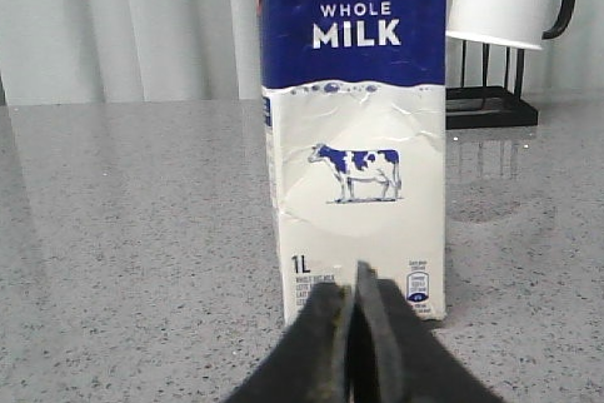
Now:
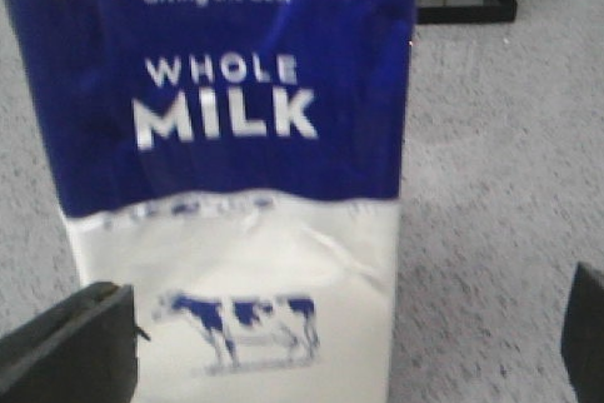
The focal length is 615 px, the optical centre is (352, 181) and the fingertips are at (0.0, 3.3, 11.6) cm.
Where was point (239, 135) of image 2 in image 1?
[360, 46]
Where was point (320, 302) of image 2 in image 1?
[402, 154]
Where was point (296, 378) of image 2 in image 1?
[388, 210]
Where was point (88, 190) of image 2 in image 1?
[286, 72]
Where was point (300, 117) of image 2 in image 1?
[391, 33]
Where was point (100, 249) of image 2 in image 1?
[288, 106]
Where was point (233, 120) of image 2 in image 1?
[358, 37]
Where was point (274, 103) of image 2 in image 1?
[378, 27]
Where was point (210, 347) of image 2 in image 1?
[338, 184]
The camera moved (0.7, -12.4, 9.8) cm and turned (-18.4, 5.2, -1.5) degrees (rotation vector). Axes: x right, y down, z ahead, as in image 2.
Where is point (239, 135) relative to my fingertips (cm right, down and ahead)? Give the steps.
Same point in image 1: (360, 46)
Lens distortion: small
With the camera's turn undone = (360, 46) rotated by (18.4, -5.2, 1.5) degrees = (308, -187)
Shift in y = -187 - 135 = -322 px
Pixels from centre = -187 - 181 = -368 px
Depth = (focal length * move down - pixels from centre * move ahead) / shift = (615 * (-12.4) - (-368) * 9.8) / (-322) = (-7626 - (-3606.4)) / (-322) = -4019.6 / (-322) = 12.5 cm
Right of the camera = (x - centre x) * depth / focal length = (239 - 352) * 12.5 / 615 = -2.3 cm
Down from the camera = (y - centre y) * depth / focal length = (135 - 181) * 12.5 / 615 = -0.9 cm
From the fingertips = (right, down, depth) - fingertips = (-2.3, -0.9, 12.5) - (0.0, 3.3, 11.6) = (-2.3, -4.2, 0.9) cm
Would the fingertips close on that exact spot? no
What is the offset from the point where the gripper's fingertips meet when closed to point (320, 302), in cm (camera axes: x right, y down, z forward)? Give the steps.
Same point in image 1: (402, 154)
Lens distortion: small
With the camera's turn undone = (402, 154) rotated by (18.4, -5.2, 1.5) degrees = (351, -53)
Shift in y = -53 - 302 = -355 px
Pixels from centre = -53 - 181 = -234 px
Depth = (focal length * move down - pixels from centre * move ahead) / shift = (615 * (-12.4) - (-234) * 9.8) / (-355) = (-7626 - (-2293.2)) / (-355) = -5332.8 / (-355) = 15.0 cm
Right of the camera = (x - centre x) * depth / focal length = (320 - 352) * 15.0 / 615 = -0.8 cm
Down from the camera = (y - centre y) * depth / focal length = (302 - 181) * 15.0 / 615 = 3.0 cm
From the fingertips = (right, down, depth) - fingertips = (-0.8, 3.0, 15.0) - (0.0, 3.3, 11.6) = (-0.8, -0.3, 3.4) cm
Would the fingertips close on that exact spot? no
